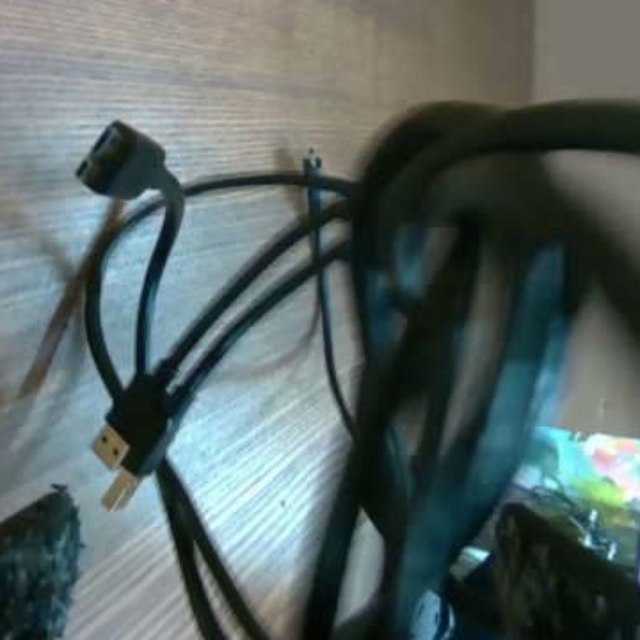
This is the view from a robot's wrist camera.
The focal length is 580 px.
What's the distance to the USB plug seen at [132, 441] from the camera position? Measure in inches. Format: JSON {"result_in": 6.8}
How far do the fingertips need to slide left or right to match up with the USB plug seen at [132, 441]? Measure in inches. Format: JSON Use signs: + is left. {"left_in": 1.9}
